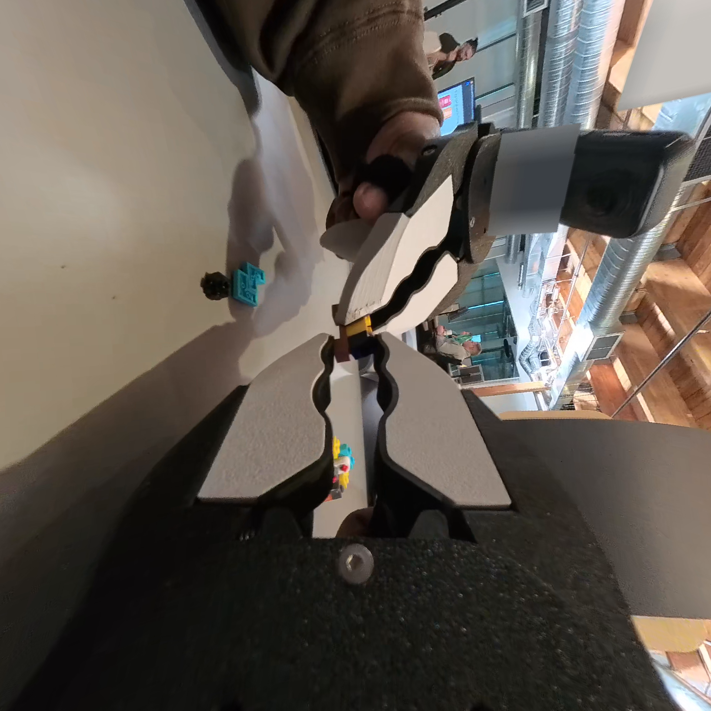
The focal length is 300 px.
Which has the lower depth value, the point at (409, 257) or the point at (468, 99)?
A. the point at (409, 257) B. the point at (468, 99)
A
How far off is the point at (8, 682) from whoever took this picture?
A. 0.148 metres B. 0.068 metres
B
Which sits in front relative to the camera, the point at (96, 257) or the point at (598, 180)?
A. the point at (96, 257) B. the point at (598, 180)
A
How far apart are the point at (468, 99) and the point at (96, 257) in real space, point to point?
A. 3.803 metres B. 5.975 metres
B
Estimate the camera's range to the point at (660, 660).
A. 2.611 metres B. 3.671 metres C. 1.857 metres D. 5.162 metres
B
how far away is the point at (598, 59) from the camera in this shot
A. 3.239 metres B. 1.946 metres C. 8.972 metres D. 5.391 metres
A
